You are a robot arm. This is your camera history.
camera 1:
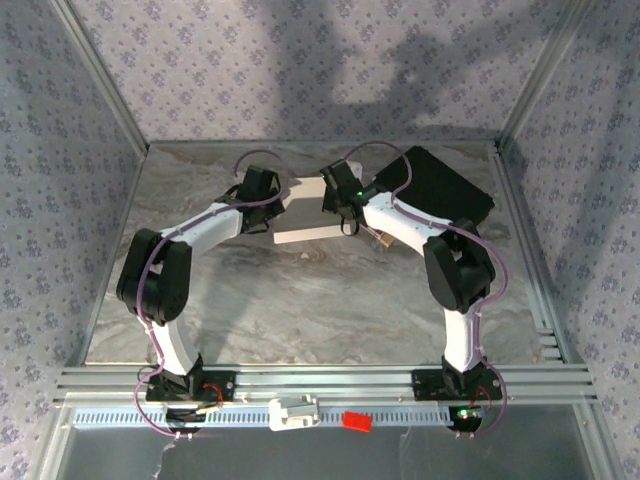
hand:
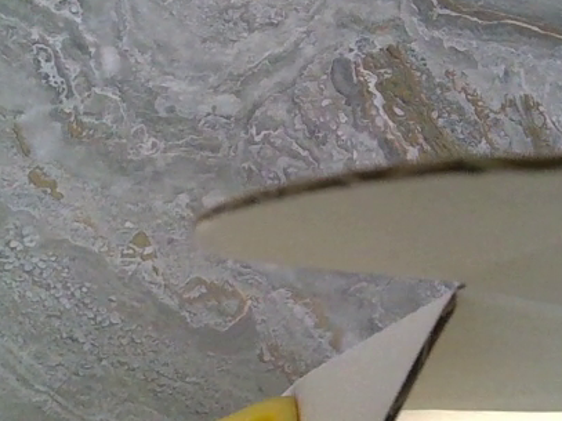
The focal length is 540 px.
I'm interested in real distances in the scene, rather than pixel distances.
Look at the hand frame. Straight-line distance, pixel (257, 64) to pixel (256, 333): 94 millimeters.
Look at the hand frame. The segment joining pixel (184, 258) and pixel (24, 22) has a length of 90 millimeters.
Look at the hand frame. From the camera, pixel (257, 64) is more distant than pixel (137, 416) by 34 millimeters.
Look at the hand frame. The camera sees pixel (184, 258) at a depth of 175 millimeters.
